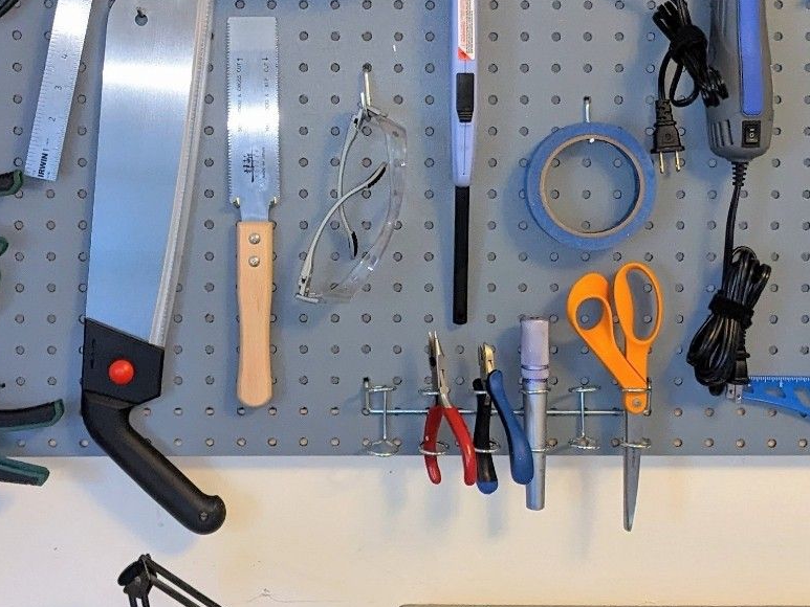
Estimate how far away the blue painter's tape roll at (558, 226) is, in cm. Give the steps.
Edges: (524, 186), (656, 186)
Real span parallel to the image plane ~ 13.9 cm
Apparent span = 656 - 524 = 132 px
Focal length ~ 1280 px
Distance from the camera = focal length * real span / apparent span = 1280 * 13.9 / 132 = 134.8 cm
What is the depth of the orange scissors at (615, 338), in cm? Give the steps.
Edges: (601, 273), (639, 416)
Real span parallel to the image plane ~ 15.8 cm
Apparent span = sqrt((639 - 601)**2 + (416 - 273)**2) = 148 px
Distance from the camera = focal length * real span / apparent span = 1280 * 15.8 / 148 = 136.6 cm
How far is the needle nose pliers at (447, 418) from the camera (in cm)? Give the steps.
Edges: (431, 334), (469, 486)
Real span parallel to the image plane ~ 16.5 cm
Apparent span = sqrt((469 - 431)**2 + (486 - 334)**2) = 157 px
Distance from the camera = focal length * real span / apparent span = 1280 * 16.5 / 157 = 134.5 cm
